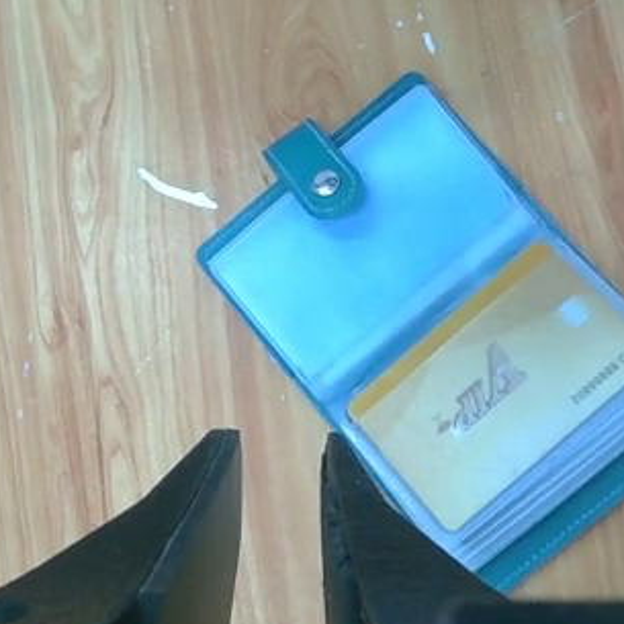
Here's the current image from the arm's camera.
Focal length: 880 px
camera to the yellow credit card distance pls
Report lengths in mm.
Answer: 280 millimetres
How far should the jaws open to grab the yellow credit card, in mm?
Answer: 53 millimetres
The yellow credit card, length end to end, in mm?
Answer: 85 millimetres
